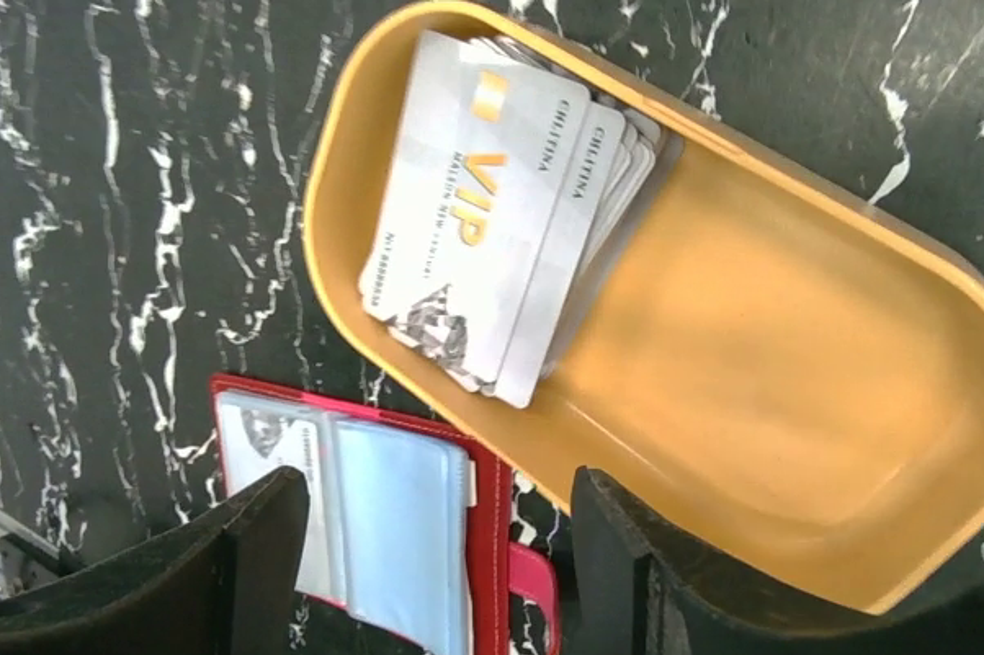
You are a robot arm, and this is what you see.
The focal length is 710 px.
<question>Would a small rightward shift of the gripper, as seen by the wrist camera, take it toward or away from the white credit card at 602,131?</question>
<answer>toward</answer>
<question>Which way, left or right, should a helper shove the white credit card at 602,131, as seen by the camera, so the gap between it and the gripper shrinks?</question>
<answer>left</answer>
